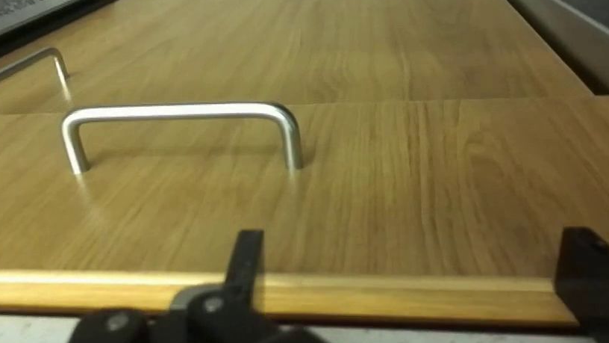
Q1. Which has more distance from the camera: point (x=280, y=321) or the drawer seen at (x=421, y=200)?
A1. The drawer seen at (x=421, y=200).

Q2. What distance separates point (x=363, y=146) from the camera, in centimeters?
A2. Roughly 24.9 centimeters.

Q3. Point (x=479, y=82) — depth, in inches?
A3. Roughly 15.3 inches.

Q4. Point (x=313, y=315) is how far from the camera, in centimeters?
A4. Roughly 17.5 centimeters.

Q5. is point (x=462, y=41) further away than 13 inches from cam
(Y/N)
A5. Y.

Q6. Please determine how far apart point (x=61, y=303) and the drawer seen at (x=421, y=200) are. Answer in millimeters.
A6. Roughly 134 millimeters.

